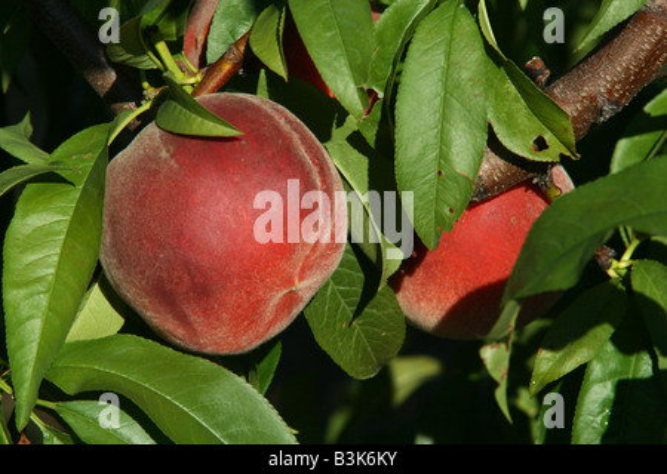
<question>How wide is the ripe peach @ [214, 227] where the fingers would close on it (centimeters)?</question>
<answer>7.3 centimeters wide.</answer>
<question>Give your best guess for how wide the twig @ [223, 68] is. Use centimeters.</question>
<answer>About 0.7 centimeters, judging by the image.</answer>
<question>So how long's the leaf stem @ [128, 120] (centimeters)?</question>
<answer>About 1.8 centimeters.</answer>
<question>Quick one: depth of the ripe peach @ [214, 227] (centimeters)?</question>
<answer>That's 32.4 centimeters.</answer>
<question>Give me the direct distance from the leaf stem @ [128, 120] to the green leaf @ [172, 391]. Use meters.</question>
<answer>0.080 meters or so.</answer>
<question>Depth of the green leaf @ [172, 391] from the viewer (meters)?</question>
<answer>Approximately 0.337 meters.</answer>
